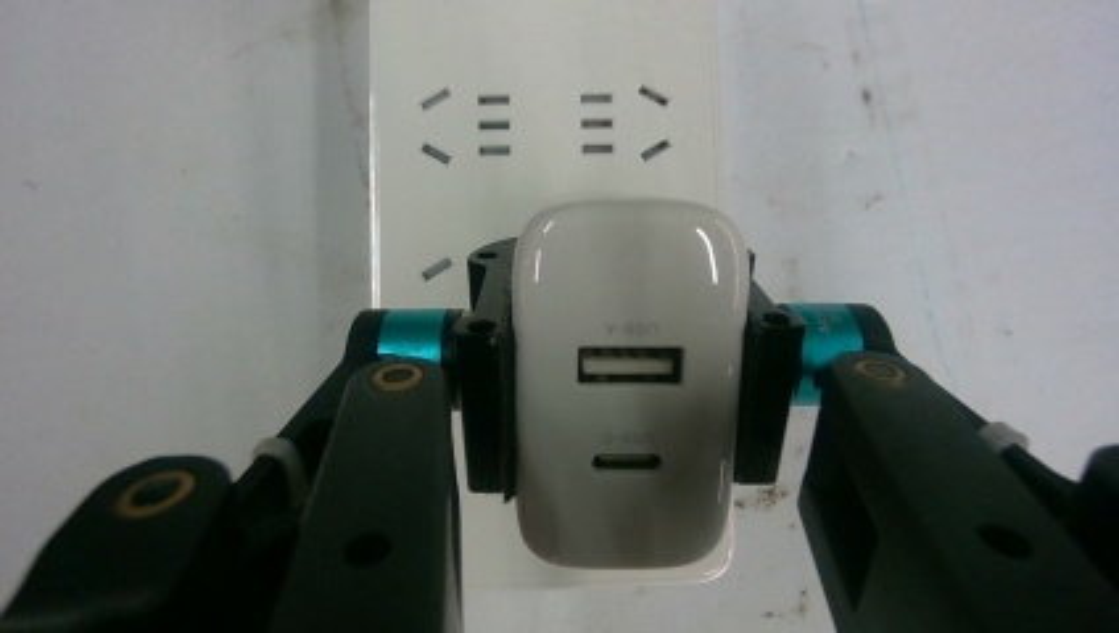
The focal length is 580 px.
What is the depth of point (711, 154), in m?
0.14
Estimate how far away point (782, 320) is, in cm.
8.4
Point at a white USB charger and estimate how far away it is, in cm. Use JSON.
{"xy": [634, 528], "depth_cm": 8.9}
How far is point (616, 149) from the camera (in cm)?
14.1
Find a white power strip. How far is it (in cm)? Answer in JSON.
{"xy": [539, 80], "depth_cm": 14.2}
